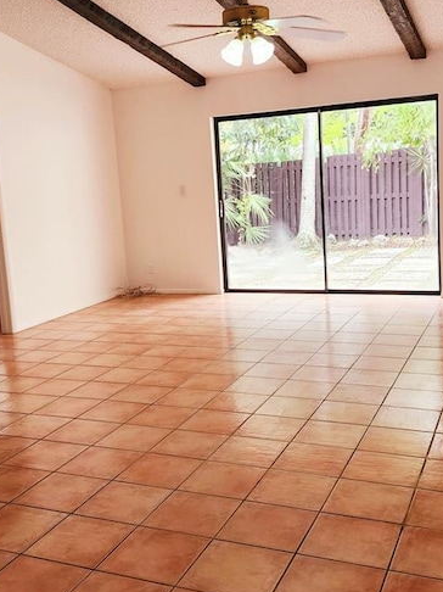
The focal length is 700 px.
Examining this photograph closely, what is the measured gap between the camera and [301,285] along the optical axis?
7578 mm

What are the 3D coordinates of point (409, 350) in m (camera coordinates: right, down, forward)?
(1.32, 0.38, 5.02)

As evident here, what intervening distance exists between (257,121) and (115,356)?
336 cm

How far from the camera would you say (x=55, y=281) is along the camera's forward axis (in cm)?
691

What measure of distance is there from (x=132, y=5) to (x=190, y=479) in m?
3.97

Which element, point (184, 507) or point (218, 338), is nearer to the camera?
point (184, 507)

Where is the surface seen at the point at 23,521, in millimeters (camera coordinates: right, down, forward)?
(-790, 899, 2818)

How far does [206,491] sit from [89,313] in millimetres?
4309

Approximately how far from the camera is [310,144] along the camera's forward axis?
23.7ft

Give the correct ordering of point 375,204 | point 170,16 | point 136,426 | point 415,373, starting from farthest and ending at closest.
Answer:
point 375,204
point 170,16
point 415,373
point 136,426

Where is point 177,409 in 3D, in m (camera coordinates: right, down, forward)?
(-0.25, 0.64, 4.02)

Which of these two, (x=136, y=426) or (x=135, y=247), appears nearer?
(x=136, y=426)

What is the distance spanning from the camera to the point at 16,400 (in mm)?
4384

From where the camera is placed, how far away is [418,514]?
2724 millimetres

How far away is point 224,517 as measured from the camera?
2.77 metres

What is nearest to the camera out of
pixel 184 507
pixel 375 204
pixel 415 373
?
pixel 184 507

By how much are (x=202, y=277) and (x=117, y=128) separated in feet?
6.38

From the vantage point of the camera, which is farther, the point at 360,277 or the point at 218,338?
the point at 360,277

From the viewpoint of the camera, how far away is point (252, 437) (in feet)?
11.7

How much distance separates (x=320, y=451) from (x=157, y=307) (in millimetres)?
4085

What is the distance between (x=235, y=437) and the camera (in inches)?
140

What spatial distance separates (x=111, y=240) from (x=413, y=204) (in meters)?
3.28

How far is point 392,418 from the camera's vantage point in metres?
3.72
